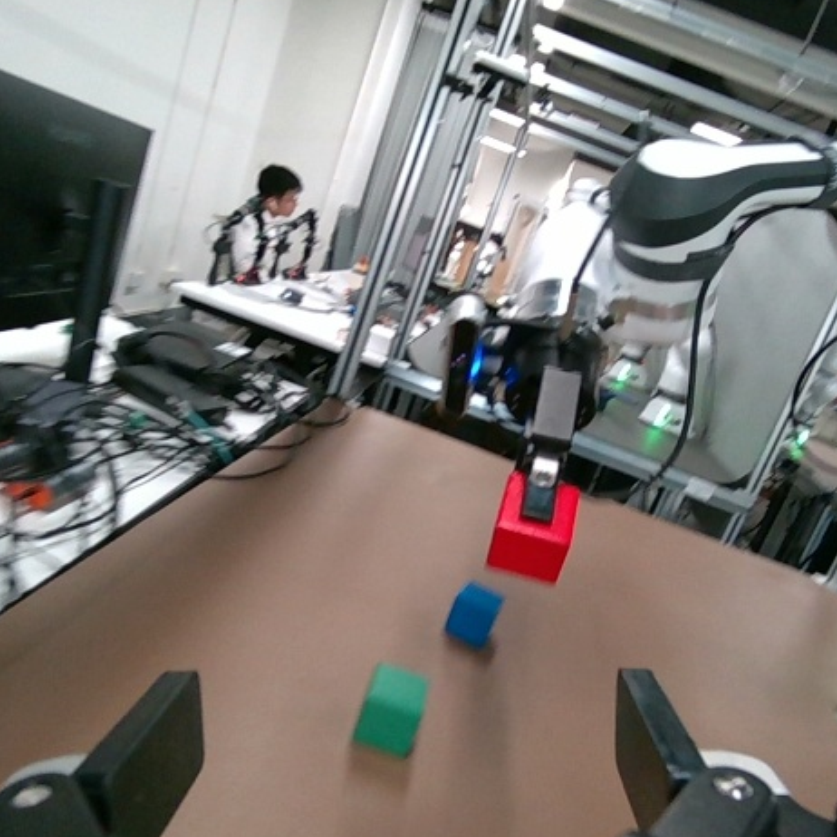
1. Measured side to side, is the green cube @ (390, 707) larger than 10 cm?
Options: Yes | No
No
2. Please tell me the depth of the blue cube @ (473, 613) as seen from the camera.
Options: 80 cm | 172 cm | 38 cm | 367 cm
80 cm
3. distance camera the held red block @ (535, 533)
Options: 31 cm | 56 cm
56 cm
